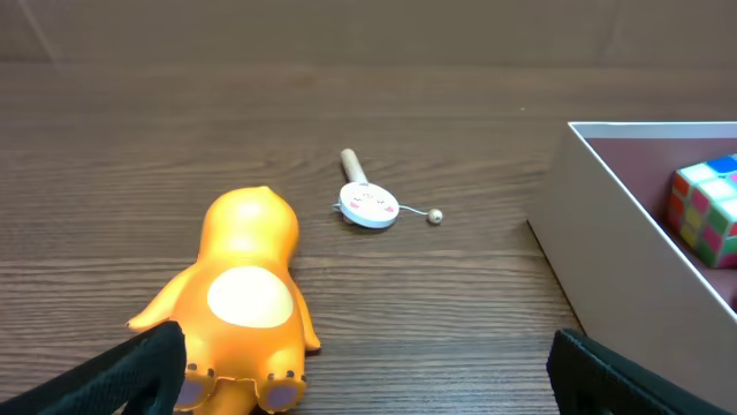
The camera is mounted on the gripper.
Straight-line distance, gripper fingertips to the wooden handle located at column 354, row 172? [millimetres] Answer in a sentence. The gap is 249 mm.
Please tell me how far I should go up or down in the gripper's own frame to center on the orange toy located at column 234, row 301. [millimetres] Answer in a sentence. The TCP, moving up or down in the gripper's frame to center on the orange toy located at column 234, row 301, needs to go 38 mm down.
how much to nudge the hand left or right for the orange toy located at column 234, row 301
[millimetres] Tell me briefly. 60 mm left, approximately.
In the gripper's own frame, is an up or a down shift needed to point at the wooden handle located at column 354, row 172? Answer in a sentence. In gripper coordinates, pointing straight at the wooden handle located at column 354, row 172 requires the gripper to move down.
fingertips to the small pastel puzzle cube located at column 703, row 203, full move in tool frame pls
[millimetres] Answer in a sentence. It's 237 mm right, 40 mm down and 168 mm forward in the gripper's frame.
